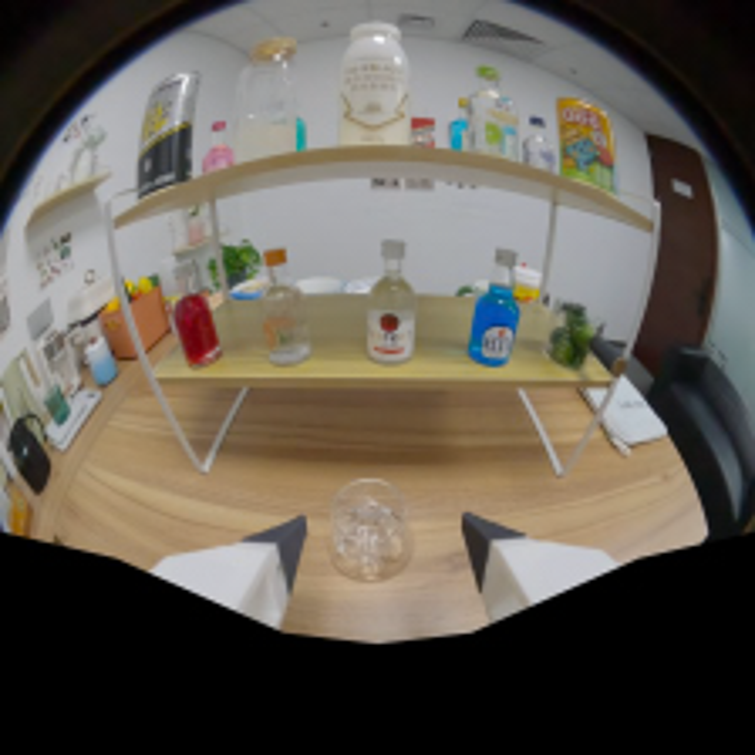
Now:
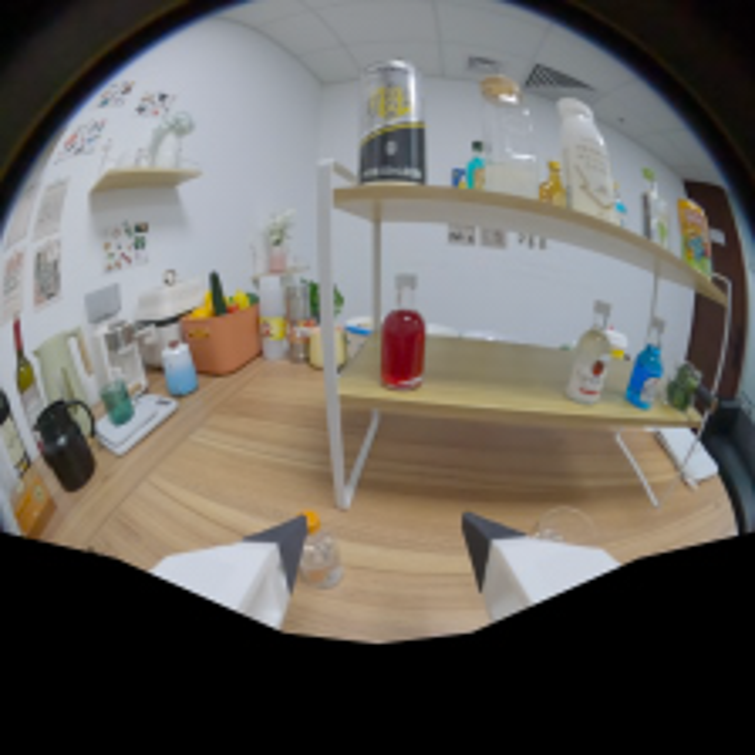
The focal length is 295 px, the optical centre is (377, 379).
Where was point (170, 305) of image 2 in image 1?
[90, 303]
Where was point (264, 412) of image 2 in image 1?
[162, 389]
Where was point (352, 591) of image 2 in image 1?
[204, 547]
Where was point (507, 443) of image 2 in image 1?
[374, 397]
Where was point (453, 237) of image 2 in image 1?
[377, 183]
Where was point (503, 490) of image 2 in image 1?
[355, 449]
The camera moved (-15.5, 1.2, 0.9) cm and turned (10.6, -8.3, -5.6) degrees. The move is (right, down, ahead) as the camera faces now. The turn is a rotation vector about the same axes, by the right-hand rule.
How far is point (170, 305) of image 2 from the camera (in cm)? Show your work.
Match in image 1: (90, 303)
Lens distortion: too large to triangulate
Depth ≈ 60.0 cm
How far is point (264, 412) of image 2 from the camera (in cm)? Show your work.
Match in image 1: (162, 389)
Lens distortion: too large to triangulate
Depth ≈ 51.6 cm
